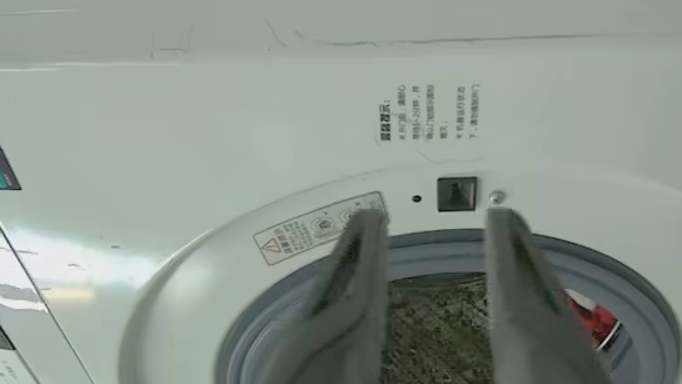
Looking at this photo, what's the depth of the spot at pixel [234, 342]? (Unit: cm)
42.6 cm
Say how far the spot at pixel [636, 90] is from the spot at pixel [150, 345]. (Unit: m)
0.340 m
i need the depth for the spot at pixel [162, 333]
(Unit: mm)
419 mm
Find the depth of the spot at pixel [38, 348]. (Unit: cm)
41.6 cm
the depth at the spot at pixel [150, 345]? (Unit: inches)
16.8 in
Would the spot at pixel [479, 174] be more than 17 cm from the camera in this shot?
yes
